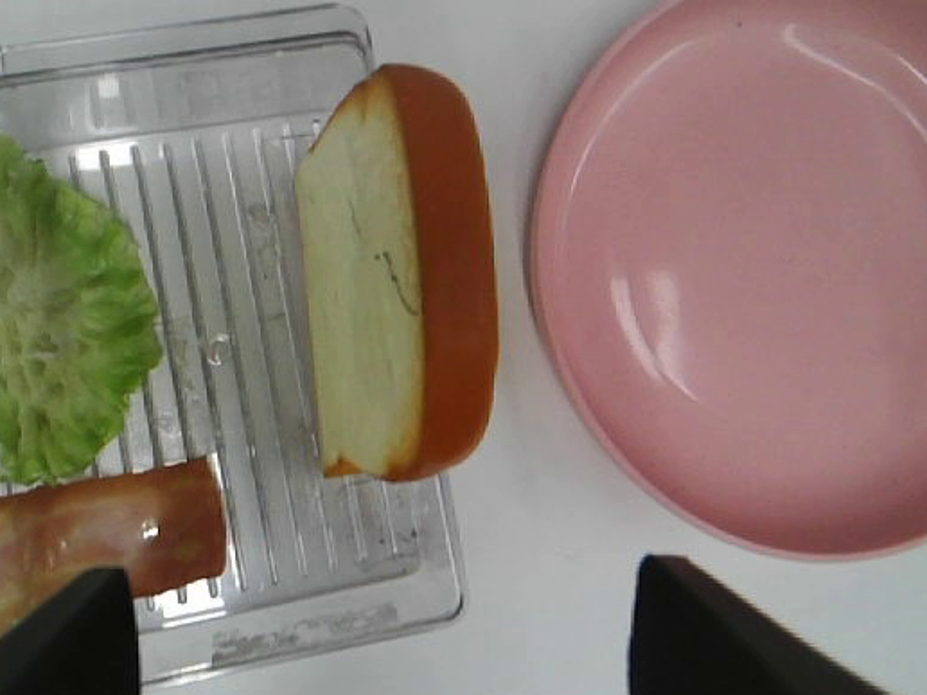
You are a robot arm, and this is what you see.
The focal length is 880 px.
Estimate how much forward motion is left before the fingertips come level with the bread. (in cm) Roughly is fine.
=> 10
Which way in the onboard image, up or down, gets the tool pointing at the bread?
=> up
